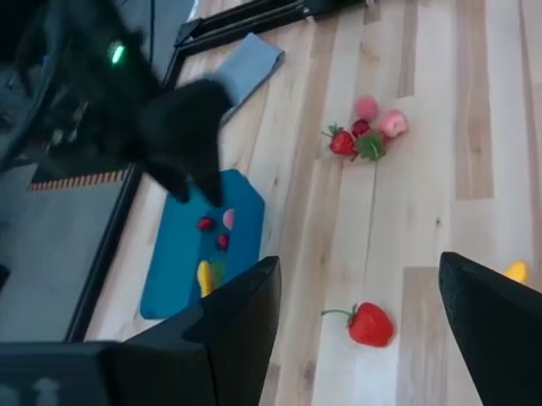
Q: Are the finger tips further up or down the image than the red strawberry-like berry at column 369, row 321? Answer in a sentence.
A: In the image, the finger tips appear further up.
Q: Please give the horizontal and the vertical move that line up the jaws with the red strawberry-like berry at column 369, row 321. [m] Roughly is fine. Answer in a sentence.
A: Aiming the tool tip at the red strawberry-like berry at column 369, row 321 without moving forward requires 0.03 m to the right and 0.17 m down.
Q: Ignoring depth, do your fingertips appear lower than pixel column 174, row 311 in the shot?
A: No.
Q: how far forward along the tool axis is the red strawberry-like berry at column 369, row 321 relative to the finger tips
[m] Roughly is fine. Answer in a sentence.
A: Measured along the approach axis, the fingertips are short of the red strawberry-like berry at column 369, row 321 by 0.20 m.
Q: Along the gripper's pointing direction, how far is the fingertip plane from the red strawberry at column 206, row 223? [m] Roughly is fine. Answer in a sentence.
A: Counting only the direction the gripper points, the red strawberry at column 206, row 223 is ahead of the jaw tips by 0.38 m.
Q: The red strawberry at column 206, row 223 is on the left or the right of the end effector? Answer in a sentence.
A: To line up with the red strawberry at column 206, row 223, the gripper must shift left.
